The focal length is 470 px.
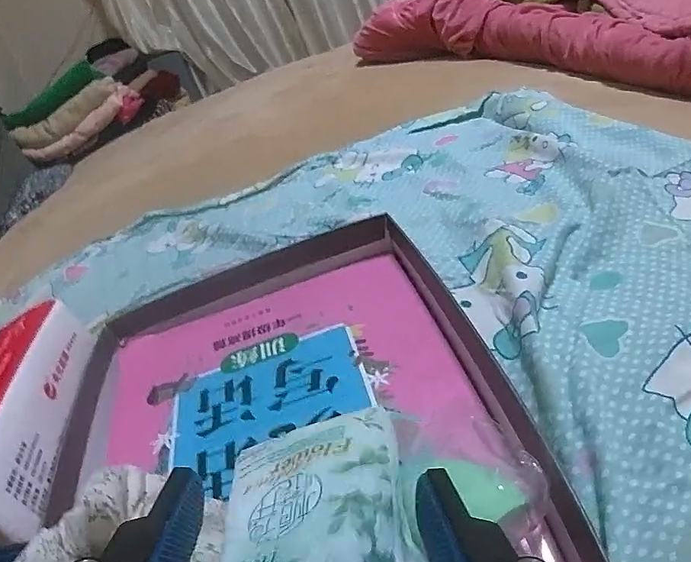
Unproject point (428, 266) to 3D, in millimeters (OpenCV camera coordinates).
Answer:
(45, -9, 258)

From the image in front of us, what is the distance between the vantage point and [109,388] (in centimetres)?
28.6

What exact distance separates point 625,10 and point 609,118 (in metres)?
0.47

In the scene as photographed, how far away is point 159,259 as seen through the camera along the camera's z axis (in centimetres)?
48.7

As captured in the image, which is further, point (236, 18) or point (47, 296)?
point (236, 18)

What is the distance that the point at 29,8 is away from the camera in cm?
201.3

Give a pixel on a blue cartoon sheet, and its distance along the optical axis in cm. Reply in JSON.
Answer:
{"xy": [666, 307], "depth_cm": 21.2}

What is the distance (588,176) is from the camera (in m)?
0.32

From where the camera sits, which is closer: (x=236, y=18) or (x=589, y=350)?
(x=589, y=350)

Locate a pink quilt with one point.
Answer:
(666, 40)

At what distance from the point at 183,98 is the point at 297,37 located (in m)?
0.80

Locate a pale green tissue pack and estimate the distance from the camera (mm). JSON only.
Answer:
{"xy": [323, 544], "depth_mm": 97}

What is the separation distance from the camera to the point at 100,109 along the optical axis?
1.65 meters

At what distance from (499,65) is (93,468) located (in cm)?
84.0

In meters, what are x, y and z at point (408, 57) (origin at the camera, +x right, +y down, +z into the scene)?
(0.148, -0.515, 0.990)

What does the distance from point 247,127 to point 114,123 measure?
116.9 centimetres

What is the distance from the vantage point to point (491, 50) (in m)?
0.79

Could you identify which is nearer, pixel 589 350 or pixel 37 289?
pixel 589 350

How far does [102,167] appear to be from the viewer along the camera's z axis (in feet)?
3.90

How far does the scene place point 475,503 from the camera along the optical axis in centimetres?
12.7
